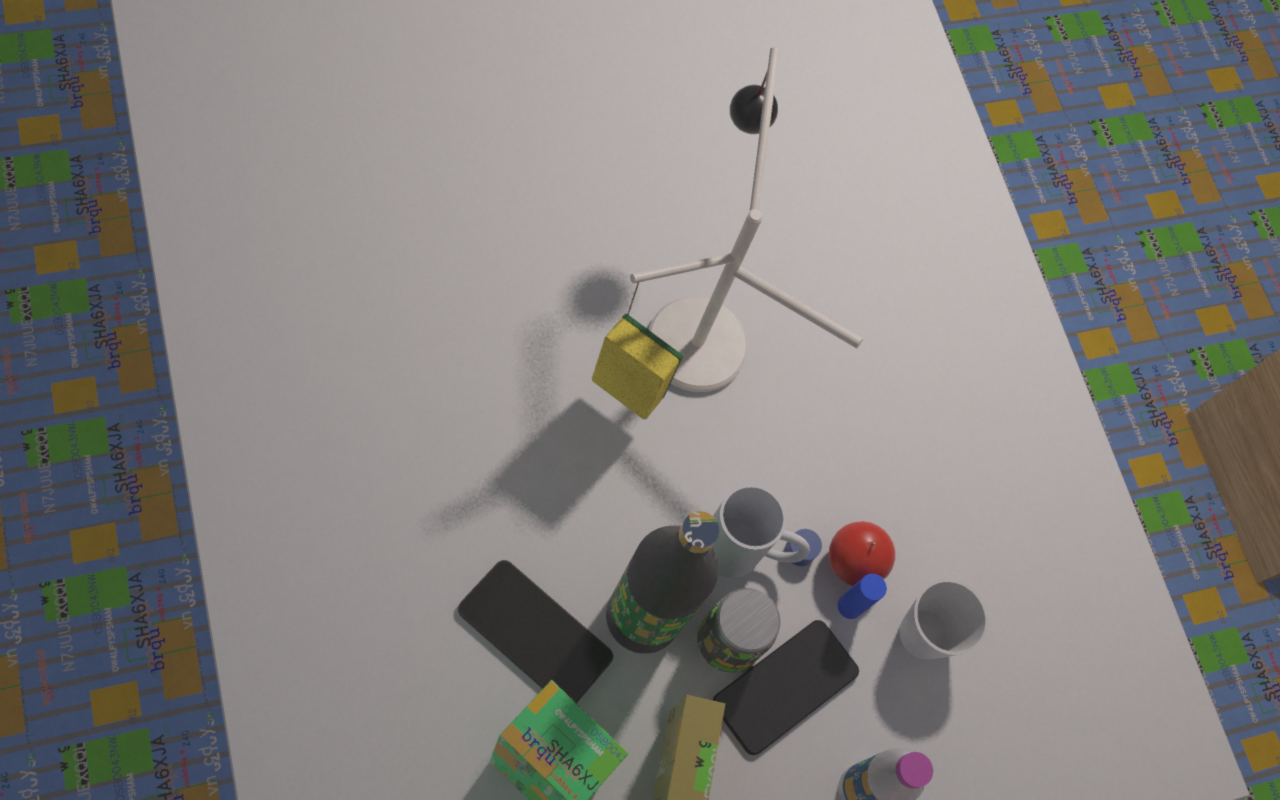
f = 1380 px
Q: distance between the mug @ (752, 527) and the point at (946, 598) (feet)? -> About 0.7 feet
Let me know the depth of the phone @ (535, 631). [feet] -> About 4.4 feet
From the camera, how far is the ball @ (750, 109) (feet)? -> About 4.3 feet
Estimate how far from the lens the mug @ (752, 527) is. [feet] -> About 4.6 feet
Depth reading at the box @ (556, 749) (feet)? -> About 3.8 feet
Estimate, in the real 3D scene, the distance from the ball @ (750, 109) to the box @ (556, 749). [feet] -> About 2.0 feet
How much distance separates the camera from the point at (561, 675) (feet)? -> About 4.4 feet
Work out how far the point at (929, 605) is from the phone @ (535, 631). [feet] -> About 1.3 feet
